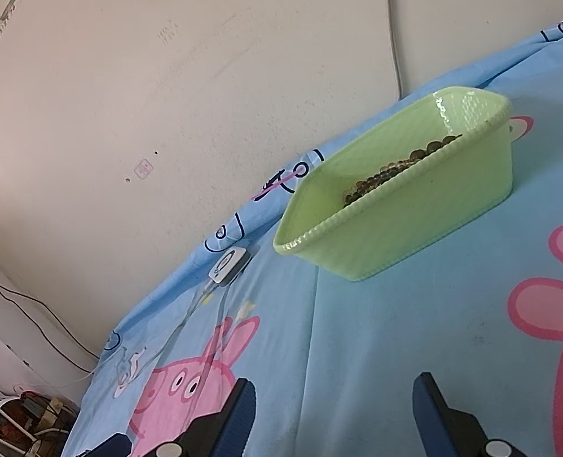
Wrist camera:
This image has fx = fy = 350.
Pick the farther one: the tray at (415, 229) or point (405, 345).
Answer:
The tray at (415, 229)
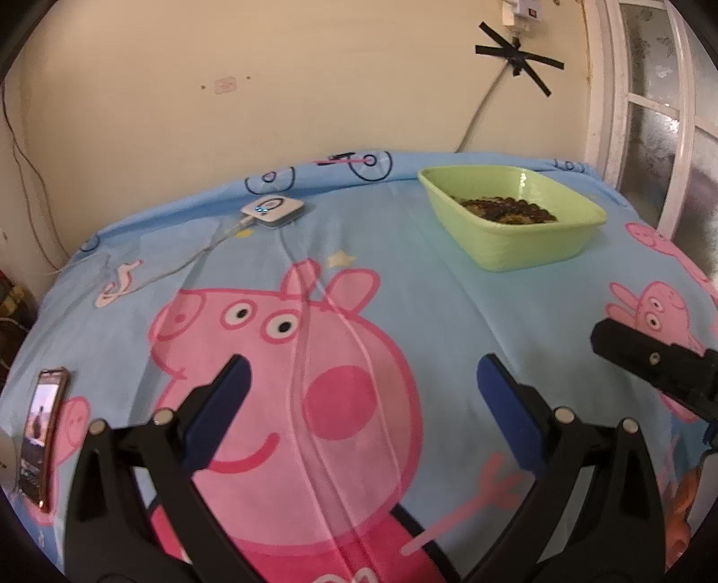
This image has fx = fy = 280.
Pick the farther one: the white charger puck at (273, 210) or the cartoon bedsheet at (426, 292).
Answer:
The white charger puck
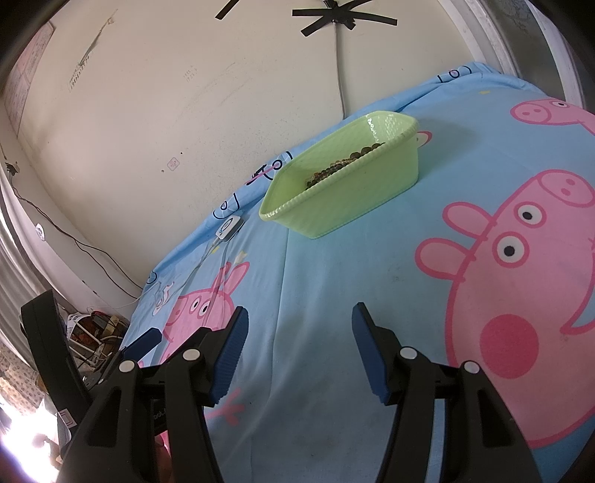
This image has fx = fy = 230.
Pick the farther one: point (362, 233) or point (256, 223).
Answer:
Point (256, 223)
